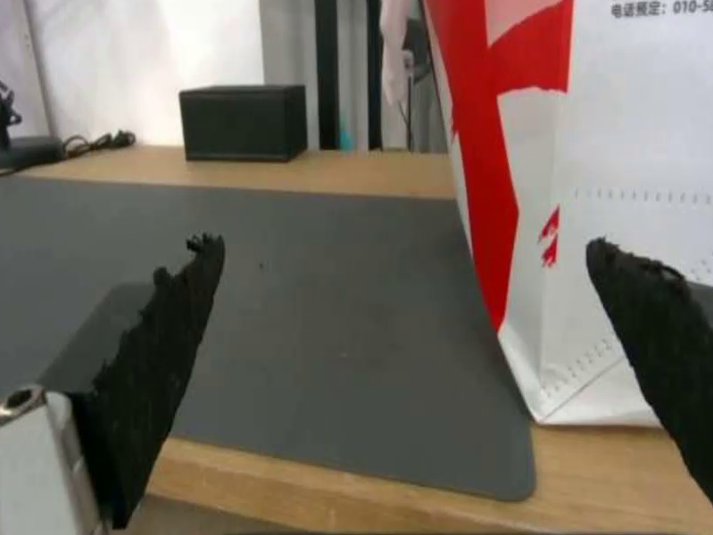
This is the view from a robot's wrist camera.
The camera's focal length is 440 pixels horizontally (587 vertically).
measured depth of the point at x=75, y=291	0.410m
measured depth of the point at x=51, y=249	0.501m
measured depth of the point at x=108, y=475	0.079m
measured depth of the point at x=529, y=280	0.221m
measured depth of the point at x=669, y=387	0.095m
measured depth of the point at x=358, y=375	0.281m
